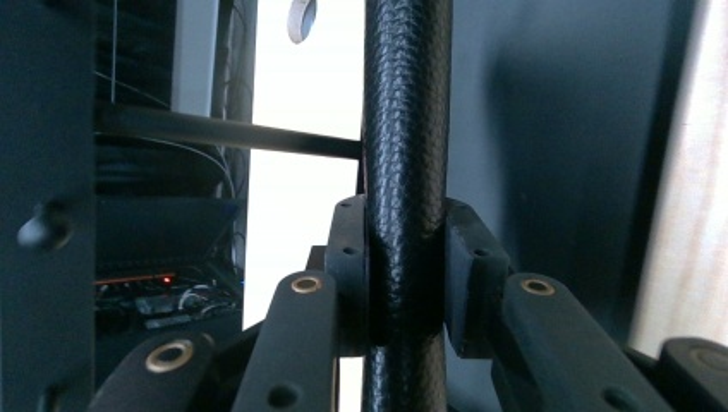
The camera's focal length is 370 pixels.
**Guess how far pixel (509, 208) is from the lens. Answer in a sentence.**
The camera is separated from pixel (509, 208) by 203 mm.

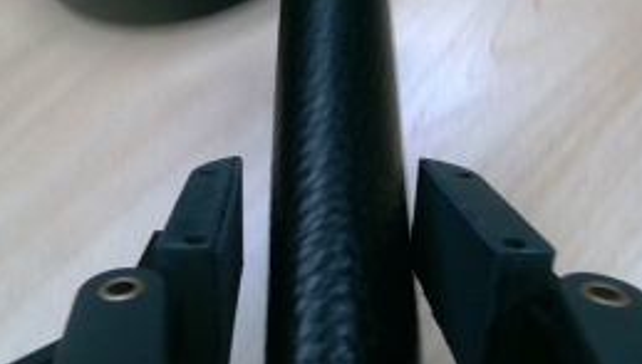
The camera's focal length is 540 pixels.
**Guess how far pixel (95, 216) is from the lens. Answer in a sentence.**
The camera is separated from pixel (95, 216) by 184 mm.

